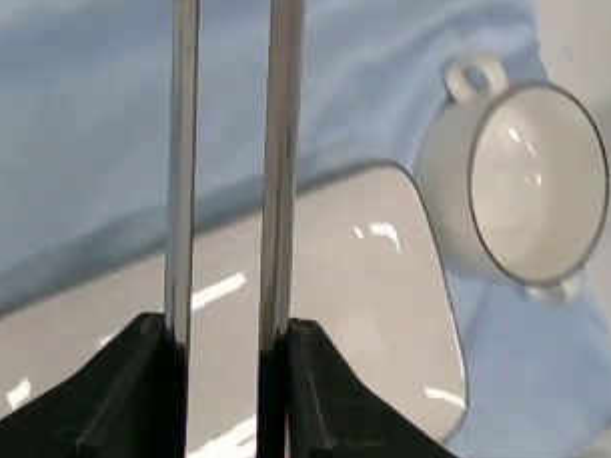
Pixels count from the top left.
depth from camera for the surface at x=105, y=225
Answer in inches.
About 13.4 inches.
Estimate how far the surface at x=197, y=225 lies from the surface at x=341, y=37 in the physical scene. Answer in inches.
I get 4.8 inches.
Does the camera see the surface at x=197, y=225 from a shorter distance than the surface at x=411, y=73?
yep
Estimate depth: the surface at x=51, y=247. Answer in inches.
The depth is 12.9 inches.
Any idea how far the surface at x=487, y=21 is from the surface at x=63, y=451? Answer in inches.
approx 16.3 inches
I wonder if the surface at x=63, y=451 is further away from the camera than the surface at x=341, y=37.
nope
